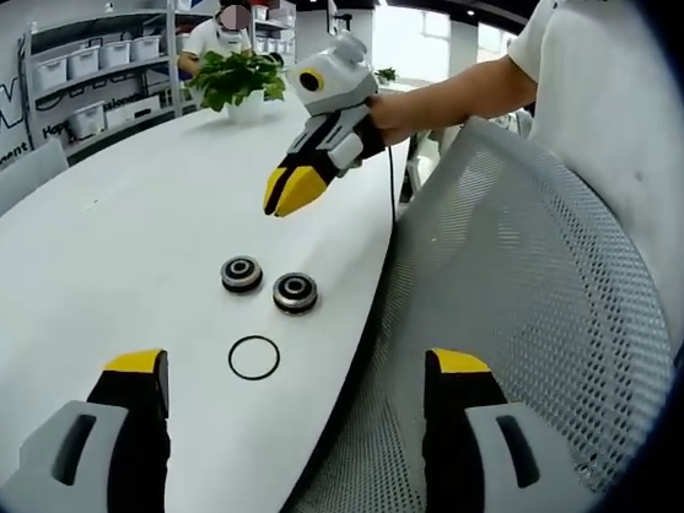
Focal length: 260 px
[request] Ignore everything else; how wide is the small metal wheel at column 242, row 274?
A. 0.043 m B. 0.028 m
[reply] A. 0.043 m
[request] Is the small metal wheel at column 242, row 274 farther from the camera than the potted plant at column 240, row 80, or is it the other way around?
A. the small metal wheel B. the potted plant
[reply] B. the potted plant
[request] how far the small metal wheel at column 242, row 274 from the potted plant at column 240, row 80
A. 1.126 m B. 0.569 m C. 0.801 m
[reply] C. 0.801 m
